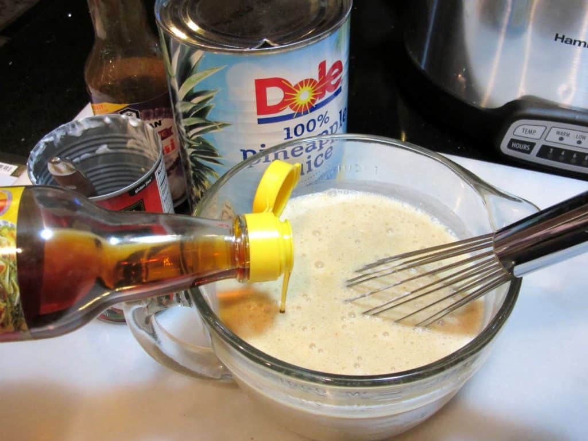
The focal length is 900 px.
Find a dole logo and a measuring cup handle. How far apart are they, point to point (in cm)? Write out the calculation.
Dole logo: at (298, 92), depth ≈ 57.3 cm
Measuring cup handle: at (169, 342), depth ≈ 55.4 cm
Gap across the image ≈ 17.5 cm
Depth gap = 57.3 - 55.4 = 1.9 cm
Distance = √(gap across the image² + depth gap²) = √(17.5² + 1.9²) = 17.6 cm
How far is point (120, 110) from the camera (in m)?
0.634
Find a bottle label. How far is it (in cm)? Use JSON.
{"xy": [165, 131], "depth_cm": 65.5}
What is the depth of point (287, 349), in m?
0.548
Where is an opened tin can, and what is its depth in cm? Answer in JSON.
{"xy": [109, 166], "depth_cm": 63.7}
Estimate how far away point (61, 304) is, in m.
0.478
